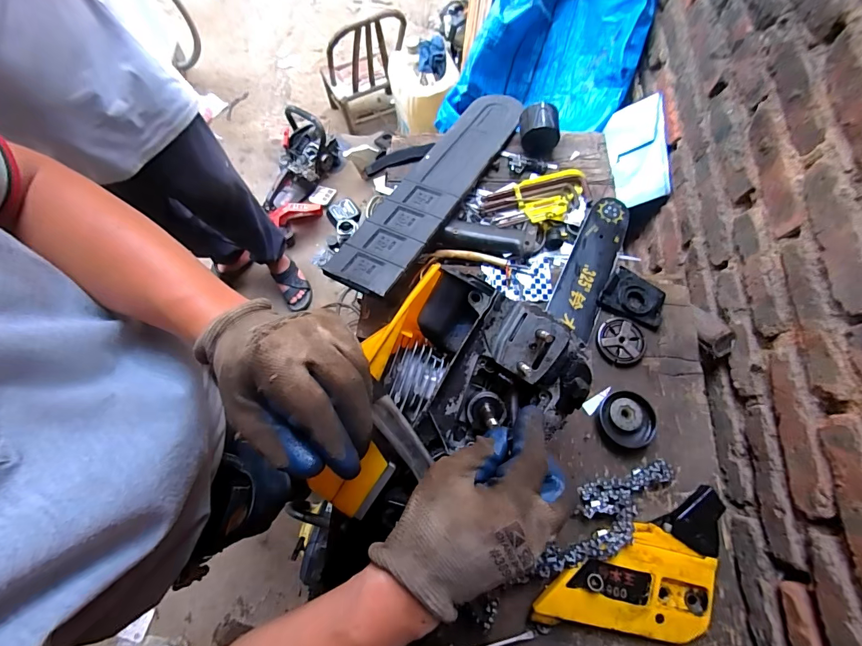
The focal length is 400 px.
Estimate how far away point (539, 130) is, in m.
0.627
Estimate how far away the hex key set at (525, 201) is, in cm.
62.7
